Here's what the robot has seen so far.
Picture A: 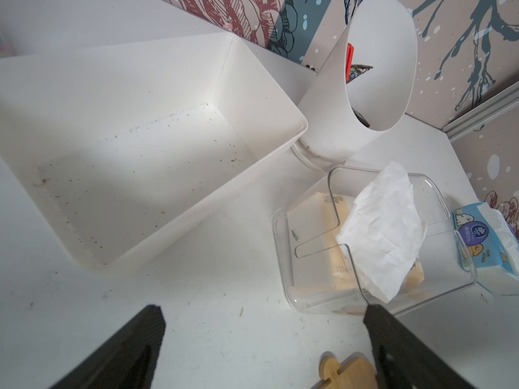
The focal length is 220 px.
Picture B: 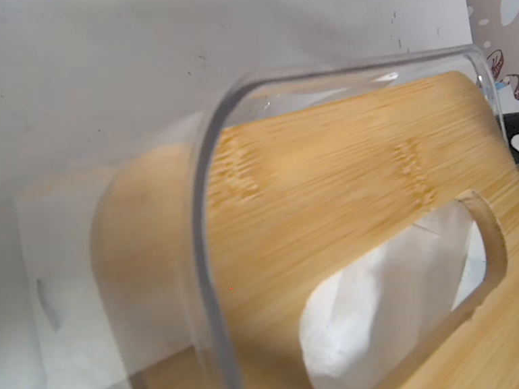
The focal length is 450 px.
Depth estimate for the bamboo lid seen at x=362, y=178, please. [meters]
about 0.123 m

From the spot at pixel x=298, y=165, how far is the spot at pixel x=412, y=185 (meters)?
about 0.043 m

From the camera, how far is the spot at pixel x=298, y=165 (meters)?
about 0.110 m

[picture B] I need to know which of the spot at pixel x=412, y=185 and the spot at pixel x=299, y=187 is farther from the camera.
the spot at pixel x=412, y=185

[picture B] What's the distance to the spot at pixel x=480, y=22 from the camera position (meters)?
about 0.680 m

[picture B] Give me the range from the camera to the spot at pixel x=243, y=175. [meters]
about 0.098 m

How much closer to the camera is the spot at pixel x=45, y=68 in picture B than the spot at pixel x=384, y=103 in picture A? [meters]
0.147 m

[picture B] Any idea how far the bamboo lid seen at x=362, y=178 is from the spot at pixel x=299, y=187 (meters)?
about 0.023 m

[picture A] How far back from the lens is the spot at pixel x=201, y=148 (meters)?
about 0.270 m

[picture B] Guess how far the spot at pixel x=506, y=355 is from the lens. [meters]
about 0.146 m

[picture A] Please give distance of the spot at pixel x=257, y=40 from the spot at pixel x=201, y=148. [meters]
about 0.309 m

